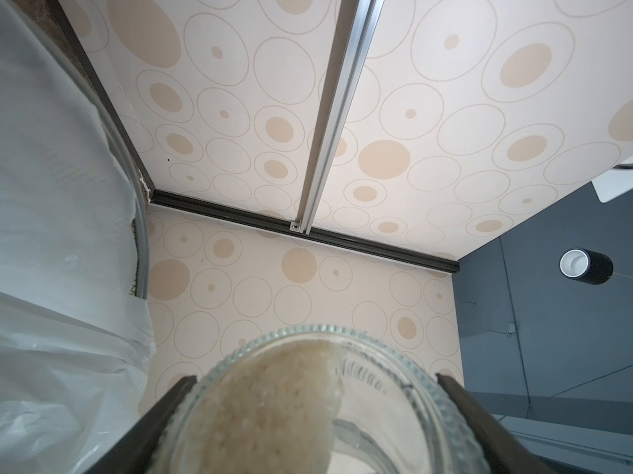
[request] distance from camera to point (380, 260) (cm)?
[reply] Around 87.1 cm
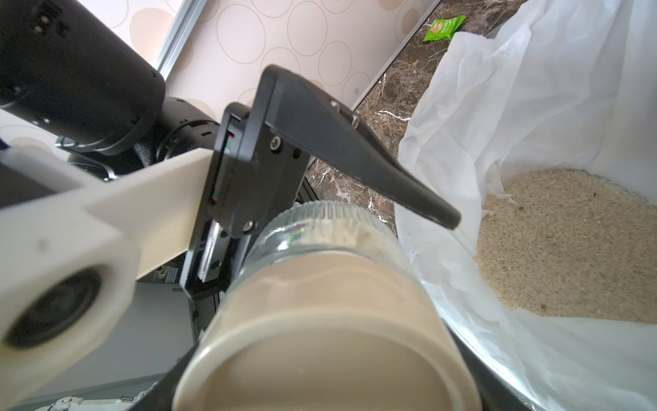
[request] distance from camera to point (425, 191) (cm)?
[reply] Around 8.6 cm
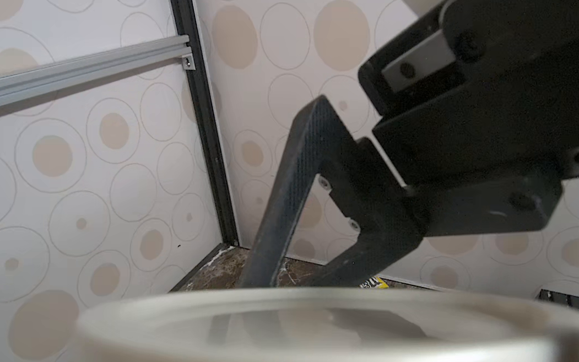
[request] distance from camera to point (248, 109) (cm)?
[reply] Around 82.8 cm
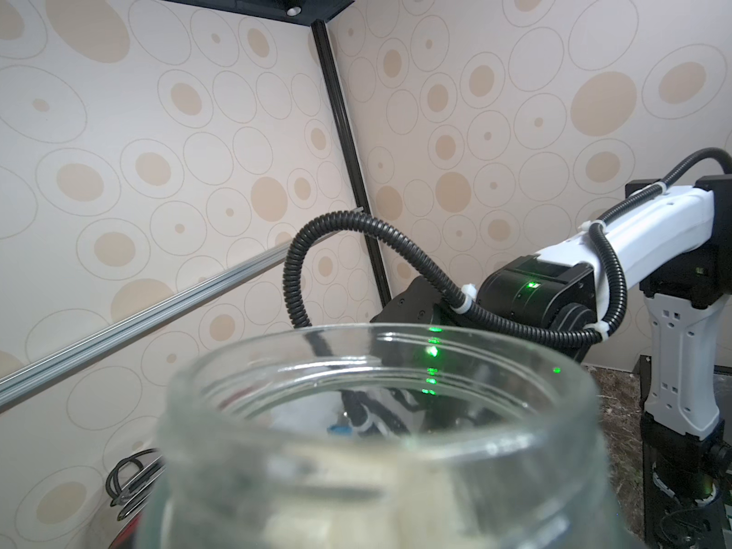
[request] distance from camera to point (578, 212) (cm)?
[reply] Around 66.7 cm
